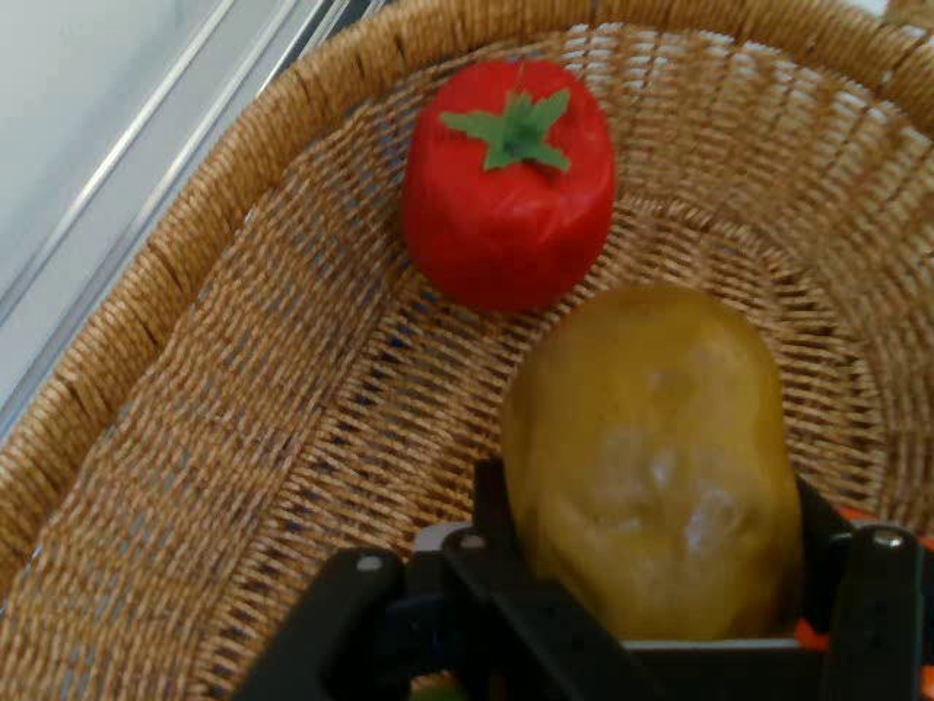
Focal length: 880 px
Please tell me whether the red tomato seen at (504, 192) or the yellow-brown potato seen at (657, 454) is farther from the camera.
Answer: The red tomato
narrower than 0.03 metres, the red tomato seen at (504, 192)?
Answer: No
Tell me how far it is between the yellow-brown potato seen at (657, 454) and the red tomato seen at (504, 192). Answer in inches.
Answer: About 5 inches
